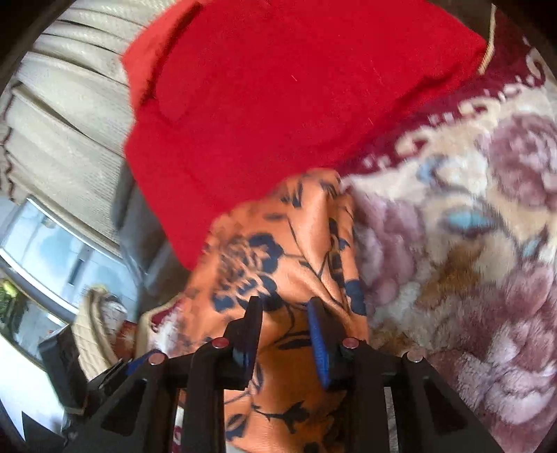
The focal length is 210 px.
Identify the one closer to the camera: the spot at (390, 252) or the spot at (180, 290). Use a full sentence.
Of the two, the spot at (390, 252) and the spot at (180, 290), the one nearest the camera is the spot at (390, 252).
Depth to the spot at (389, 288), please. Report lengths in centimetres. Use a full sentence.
Along the camera's viewing axis, the spot at (389, 288) is 14.0 centimetres out.
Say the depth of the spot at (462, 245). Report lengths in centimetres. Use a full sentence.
The distance between the lens and the spot at (462, 245) is 10.9 centimetres.
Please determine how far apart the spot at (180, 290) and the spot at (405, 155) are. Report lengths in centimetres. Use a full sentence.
A string stretched from the spot at (180, 290) to the spot at (405, 155) would measure 72.5 centimetres.
